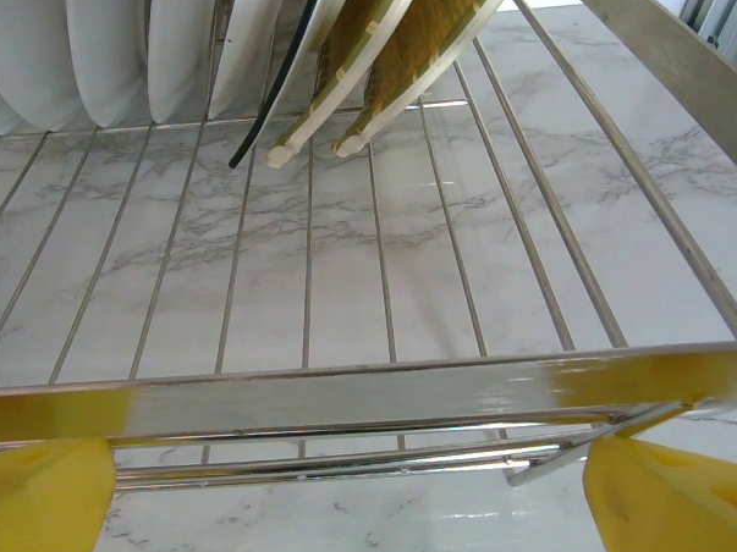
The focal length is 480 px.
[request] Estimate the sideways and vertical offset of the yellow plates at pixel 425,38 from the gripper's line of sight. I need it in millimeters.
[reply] right by 31 millimetres, up by 78 millimetres
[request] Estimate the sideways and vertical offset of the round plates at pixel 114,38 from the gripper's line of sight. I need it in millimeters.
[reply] left by 108 millimetres, up by 79 millimetres
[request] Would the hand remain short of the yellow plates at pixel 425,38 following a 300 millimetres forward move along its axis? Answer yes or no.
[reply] no
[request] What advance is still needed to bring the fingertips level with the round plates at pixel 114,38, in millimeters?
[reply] 172 millimetres
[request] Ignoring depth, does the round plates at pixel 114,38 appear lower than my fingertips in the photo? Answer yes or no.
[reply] no
